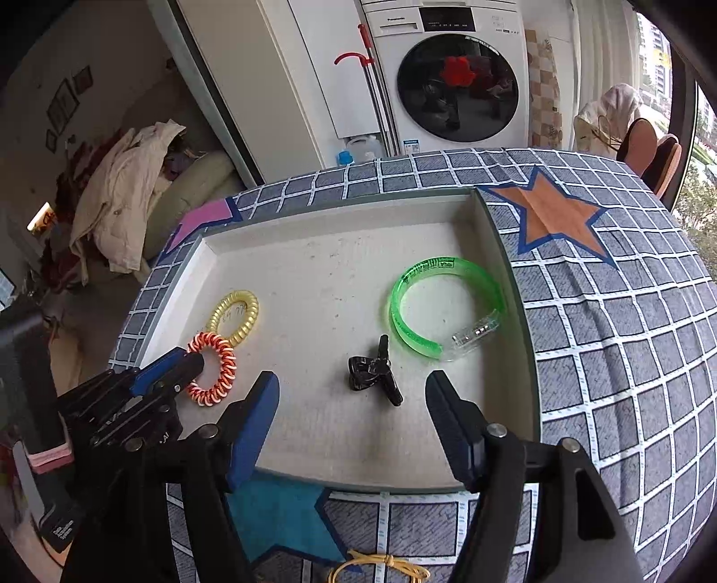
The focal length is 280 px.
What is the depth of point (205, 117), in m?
0.747
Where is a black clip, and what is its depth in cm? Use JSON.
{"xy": [367, 371], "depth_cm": 15.1}
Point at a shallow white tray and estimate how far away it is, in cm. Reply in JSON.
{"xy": [322, 274], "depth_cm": 22.6}
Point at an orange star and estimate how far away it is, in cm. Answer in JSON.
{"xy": [551, 213], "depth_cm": 20.4}
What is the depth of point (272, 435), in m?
0.158
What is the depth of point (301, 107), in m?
0.715
